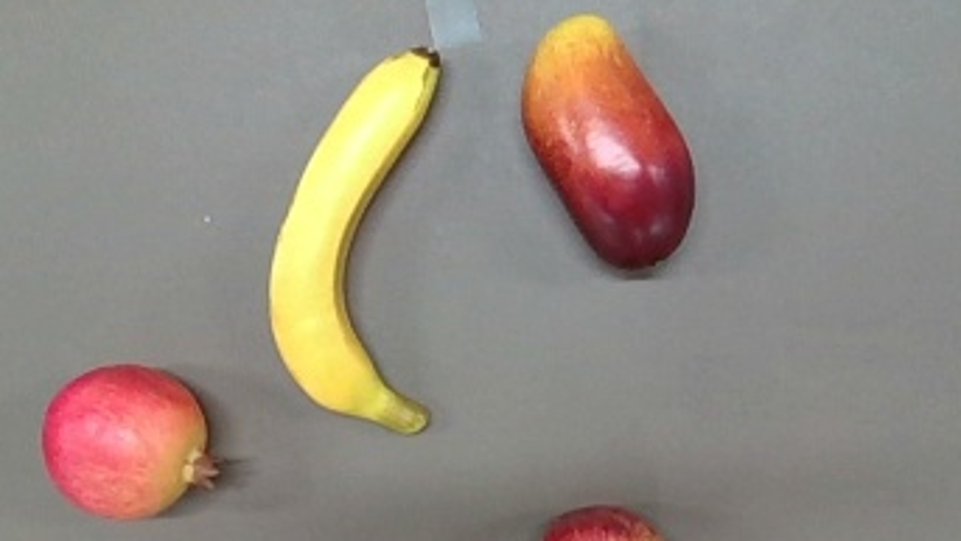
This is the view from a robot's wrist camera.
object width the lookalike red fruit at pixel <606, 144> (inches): 2.4
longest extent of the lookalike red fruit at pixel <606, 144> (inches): 4.5
